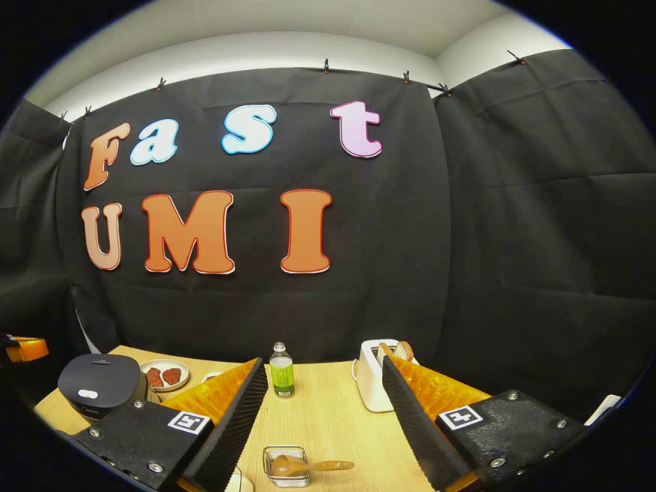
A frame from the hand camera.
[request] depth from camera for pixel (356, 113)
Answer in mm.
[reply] 801 millimetres
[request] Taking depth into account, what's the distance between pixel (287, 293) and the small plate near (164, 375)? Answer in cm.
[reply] 57 centimetres
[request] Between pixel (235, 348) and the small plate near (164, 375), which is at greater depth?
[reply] Pixel (235, 348)
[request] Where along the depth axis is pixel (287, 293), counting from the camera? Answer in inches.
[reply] 32 inches
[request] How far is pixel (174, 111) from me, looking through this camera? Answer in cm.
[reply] 69 centimetres
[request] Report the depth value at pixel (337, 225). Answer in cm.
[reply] 82 centimetres
